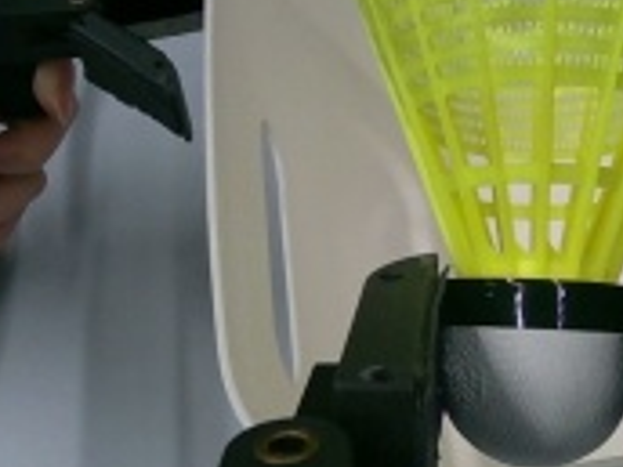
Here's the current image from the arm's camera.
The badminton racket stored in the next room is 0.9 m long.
When you look at this photo, can you tell me which of the two, the spot at column 385, row 425 or the spot at column 186, row 418, is positioned farther away from the camera that took it?

The spot at column 186, row 418.

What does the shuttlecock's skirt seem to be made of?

It seems to be made of plastic.

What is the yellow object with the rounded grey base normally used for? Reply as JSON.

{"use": "playing badminton"}

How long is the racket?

0.9 m

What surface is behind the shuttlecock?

It is in front of a smooth, off-white surface with a rounded edge and a narrow slot.

